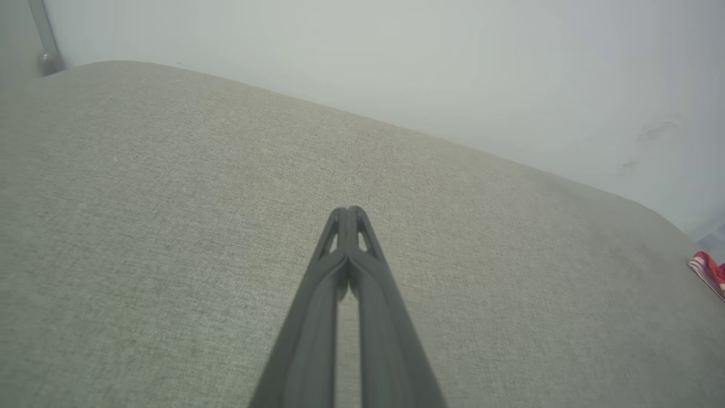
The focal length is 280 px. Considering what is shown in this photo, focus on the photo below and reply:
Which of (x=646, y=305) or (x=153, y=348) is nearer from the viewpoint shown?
(x=153, y=348)

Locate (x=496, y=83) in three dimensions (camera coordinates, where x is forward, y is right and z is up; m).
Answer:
(0.597, 0.292, 0.238)

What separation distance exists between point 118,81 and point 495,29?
62.8 centimetres

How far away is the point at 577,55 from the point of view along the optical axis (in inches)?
21.94

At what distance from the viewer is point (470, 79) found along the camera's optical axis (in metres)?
0.594

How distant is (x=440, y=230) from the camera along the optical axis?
0.272 metres

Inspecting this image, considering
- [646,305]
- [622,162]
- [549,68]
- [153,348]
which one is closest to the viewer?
[153,348]

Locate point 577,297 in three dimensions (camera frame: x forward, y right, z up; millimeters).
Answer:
(258, 206, -99)

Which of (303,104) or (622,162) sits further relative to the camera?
(622,162)

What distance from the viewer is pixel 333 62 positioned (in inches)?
22.92

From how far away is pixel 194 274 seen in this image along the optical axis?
176 millimetres

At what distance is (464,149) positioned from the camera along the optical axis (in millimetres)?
465

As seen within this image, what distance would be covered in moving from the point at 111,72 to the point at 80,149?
8.11 inches

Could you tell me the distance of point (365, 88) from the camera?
2.003ft

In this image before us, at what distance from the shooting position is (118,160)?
23.1cm

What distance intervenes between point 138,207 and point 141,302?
7.9 cm

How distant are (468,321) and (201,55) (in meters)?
0.686

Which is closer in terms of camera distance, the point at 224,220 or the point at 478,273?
the point at 224,220

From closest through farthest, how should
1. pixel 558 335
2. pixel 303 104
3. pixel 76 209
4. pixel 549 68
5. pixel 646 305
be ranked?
pixel 76 209, pixel 558 335, pixel 646 305, pixel 303 104, pixel 549 68

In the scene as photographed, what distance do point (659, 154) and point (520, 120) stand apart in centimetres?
40.9

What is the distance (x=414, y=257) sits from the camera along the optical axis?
0.237 metres

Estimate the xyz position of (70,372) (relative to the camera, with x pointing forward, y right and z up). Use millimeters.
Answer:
(126, -143, -88)

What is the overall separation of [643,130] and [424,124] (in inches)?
21.18
